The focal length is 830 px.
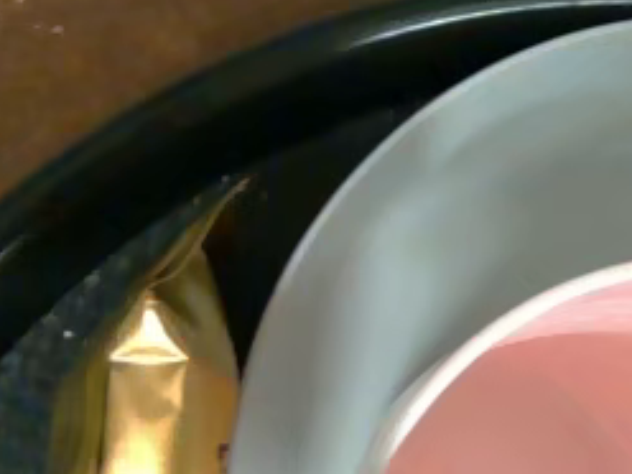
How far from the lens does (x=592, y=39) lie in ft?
0.526

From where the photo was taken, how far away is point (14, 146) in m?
0.176

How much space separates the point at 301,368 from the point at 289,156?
0.147ft

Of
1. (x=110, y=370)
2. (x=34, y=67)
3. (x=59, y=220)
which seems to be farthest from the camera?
(x=34, y=67)

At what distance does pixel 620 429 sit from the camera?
0.460 ft

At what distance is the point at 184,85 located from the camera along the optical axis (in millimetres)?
156

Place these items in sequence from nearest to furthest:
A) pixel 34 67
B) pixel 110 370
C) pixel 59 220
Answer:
pixel 110 370, pixel 59 220, pixel 34 67

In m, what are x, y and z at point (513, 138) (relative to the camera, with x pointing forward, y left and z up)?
(0.166, -0.040, 0.020)

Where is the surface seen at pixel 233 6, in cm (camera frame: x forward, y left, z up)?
(18.3, 1.7, 5.0)

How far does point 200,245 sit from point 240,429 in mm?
36

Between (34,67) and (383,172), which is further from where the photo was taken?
(34,67)

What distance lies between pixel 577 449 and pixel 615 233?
1.98 inches

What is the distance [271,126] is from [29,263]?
51 mm

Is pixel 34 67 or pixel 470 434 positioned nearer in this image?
pixel 470 434

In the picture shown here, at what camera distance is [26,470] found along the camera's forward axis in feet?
0.526

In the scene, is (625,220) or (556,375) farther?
(625,220)

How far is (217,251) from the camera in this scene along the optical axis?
16.7 centimetres

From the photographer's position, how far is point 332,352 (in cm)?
15.3

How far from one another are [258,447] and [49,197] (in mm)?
58

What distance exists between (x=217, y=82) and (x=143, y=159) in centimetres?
2.0

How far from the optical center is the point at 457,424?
14.7 centimetres

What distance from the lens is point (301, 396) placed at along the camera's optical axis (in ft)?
0.488

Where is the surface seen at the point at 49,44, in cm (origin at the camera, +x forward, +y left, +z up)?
(18.0, 5.5, 4.0)
